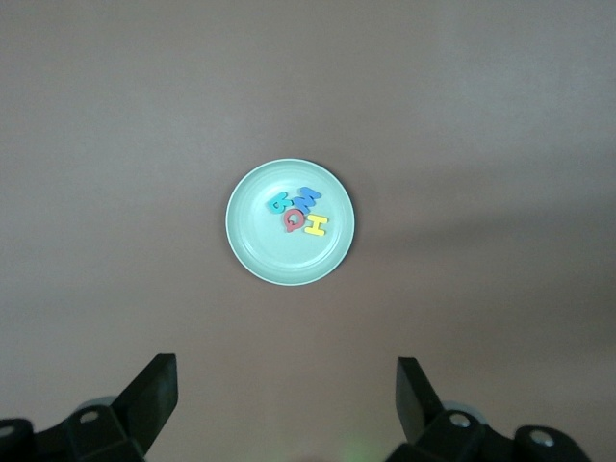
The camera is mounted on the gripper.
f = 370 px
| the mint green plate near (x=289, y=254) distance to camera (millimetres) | 609 |
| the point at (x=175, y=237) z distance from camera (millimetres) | 608 |
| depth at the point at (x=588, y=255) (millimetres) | 614 |
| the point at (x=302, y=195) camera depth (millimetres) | 588 |
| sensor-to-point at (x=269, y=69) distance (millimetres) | 557 |
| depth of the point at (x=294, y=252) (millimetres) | 608 |
